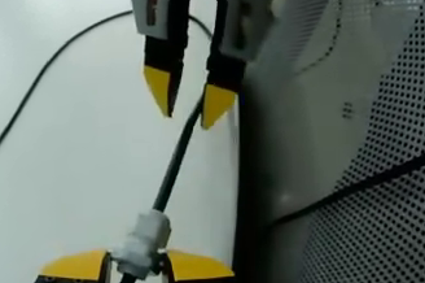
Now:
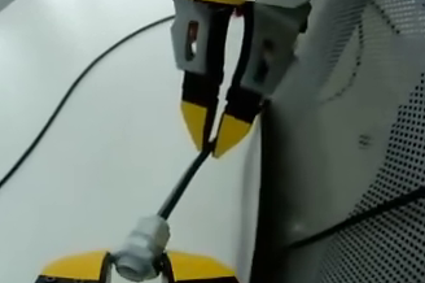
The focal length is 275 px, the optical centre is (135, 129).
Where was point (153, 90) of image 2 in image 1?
[125, 66]
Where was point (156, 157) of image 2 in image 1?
[130, 135]
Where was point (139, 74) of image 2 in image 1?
[111, 51]
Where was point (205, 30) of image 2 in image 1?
out of view
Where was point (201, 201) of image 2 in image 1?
[178, 179]
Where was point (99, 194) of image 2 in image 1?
[73, 176]
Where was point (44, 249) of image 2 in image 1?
[23, 238]
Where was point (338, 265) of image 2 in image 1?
[326, 243]
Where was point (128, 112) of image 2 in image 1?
[101, 90]
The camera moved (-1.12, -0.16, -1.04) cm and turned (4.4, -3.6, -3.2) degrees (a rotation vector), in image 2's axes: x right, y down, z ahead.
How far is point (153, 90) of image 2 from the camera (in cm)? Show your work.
In image 1: (125, 66)
Lens distortion: small
Without the rotation = (125, 66) rotated by (-4.4, 3.6, 3.2) degrees = (145, 88)
Disparity in x = 145 - 153 = -8 px, too small to triangulate
Depth ~ 37.7 cm
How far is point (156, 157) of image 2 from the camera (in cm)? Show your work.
In image 1: (130, 135)
Lens distortion: small
Without the rotation = (130, 135) rotated by (-4.4, 3.6, 3.2) degrees = (146, 156)
Disparity in x = 146 - 156 = -10 px
Pixels from centre = 146 - 135 = 11 px
Depth = (focal length * move right - pixels from centre * move ahead) / disparity = (275 * (-1.12) - 11 * (-1.04)) / (-10) = (-308 - (-11.44)) / (-10) = -296.56 / (-10) = 29.7 cm
